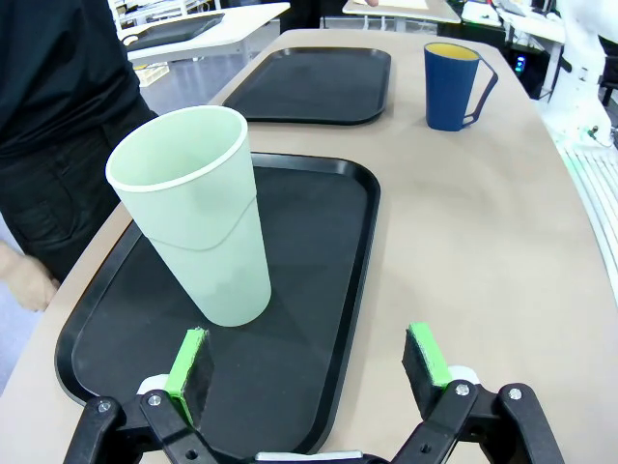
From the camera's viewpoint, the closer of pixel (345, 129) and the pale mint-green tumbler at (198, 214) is the pale mint-green tumbler at (198, 214).
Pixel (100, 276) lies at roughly 0.322 metres from the camera.
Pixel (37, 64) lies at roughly 0.293 metres from the camera.
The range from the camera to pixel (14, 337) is 1.245 metres.
